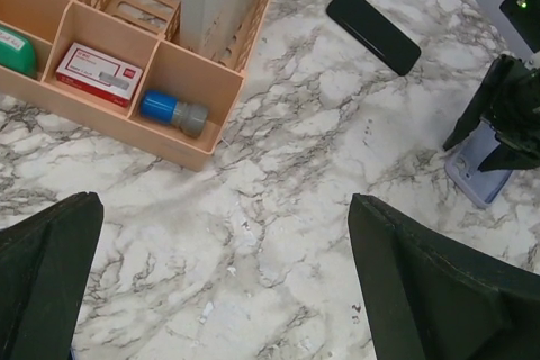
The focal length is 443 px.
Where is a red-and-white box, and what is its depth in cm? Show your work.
Location: (99, 74)
Opposite edges: (62, 59), (135, 90)
Apparent size = √((135 − 62)² + (90 − 59)²) = 79 px
Real size ≈ 7.1 cm
Depth = focal length × real size ÷ apparent size = 443 × 7.1 ÷ 79 = 39.8 cm
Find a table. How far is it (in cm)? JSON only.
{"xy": [223, 301], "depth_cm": 39.2}
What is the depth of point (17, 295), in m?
0.095
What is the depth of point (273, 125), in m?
0.499
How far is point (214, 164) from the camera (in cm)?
45.0
